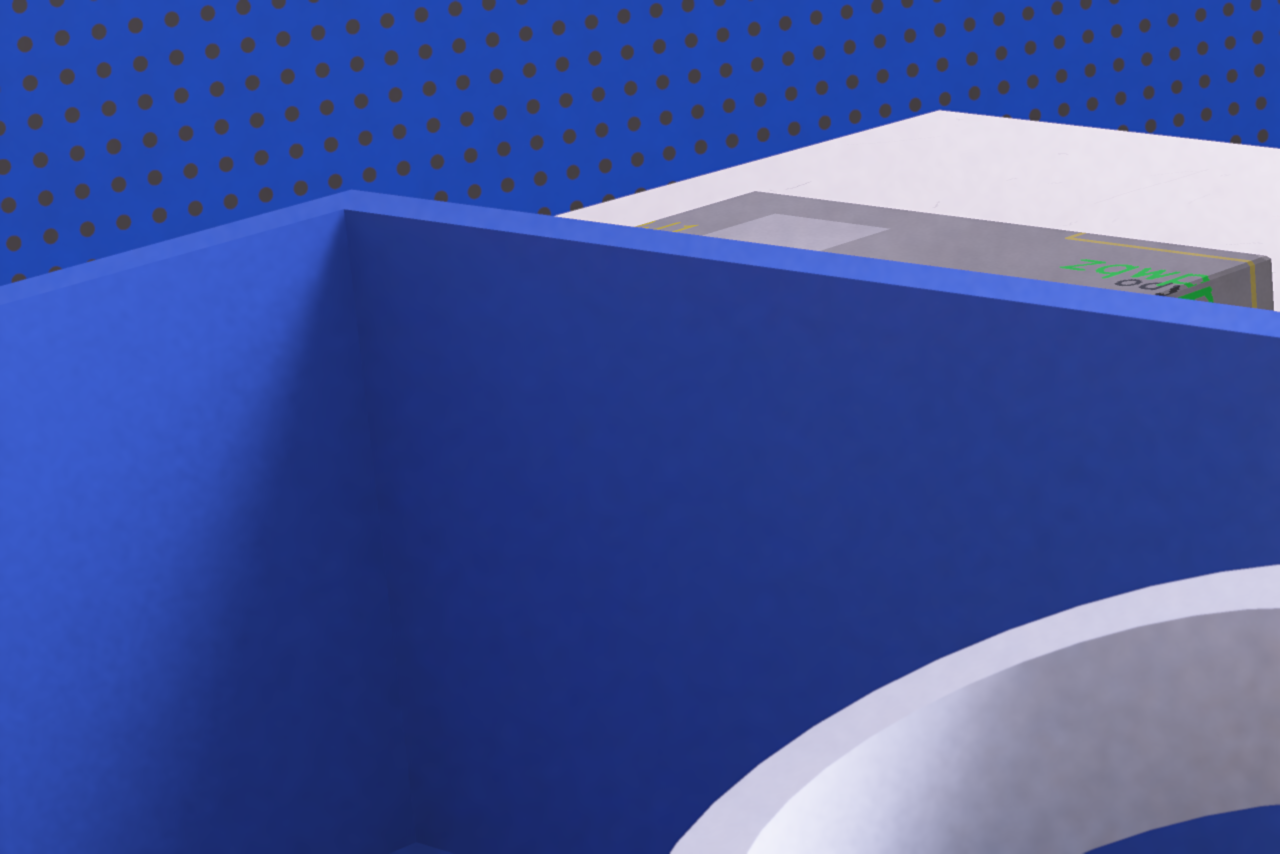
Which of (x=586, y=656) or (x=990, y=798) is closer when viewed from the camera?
(x=990, y=798)

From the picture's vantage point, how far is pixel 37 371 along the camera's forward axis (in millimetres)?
649

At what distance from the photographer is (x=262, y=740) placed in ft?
2.27

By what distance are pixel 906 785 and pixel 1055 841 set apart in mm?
20

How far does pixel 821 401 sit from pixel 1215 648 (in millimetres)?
186

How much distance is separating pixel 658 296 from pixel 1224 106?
163.61 inches

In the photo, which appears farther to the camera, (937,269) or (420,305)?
(420,305)

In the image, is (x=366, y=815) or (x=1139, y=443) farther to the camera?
(x=366, y=815)

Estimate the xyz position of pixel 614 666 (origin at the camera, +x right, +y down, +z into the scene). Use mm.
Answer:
(-4, 40, 669)

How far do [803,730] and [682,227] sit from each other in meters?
0.30

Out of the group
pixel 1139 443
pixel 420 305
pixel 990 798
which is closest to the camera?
pixel 990 798

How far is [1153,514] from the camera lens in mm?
574

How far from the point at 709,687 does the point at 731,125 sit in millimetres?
3781

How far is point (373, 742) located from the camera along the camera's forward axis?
71.1 centimetres

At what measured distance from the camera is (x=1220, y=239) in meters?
1.13

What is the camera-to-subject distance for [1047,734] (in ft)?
1.46

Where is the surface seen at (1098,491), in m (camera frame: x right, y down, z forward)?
(0.067, 0.009, 0.580)

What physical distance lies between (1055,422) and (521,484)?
12.2 centimetres

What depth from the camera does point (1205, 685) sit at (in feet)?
1.44

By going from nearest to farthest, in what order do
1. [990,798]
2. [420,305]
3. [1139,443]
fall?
1. [990,798]
2. [1139,443]
3. [420,305]

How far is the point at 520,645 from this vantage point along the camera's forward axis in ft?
2.25

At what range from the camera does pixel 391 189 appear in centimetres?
423.6

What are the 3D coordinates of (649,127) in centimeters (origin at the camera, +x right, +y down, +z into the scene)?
(1.0, -32.7, 436.6)
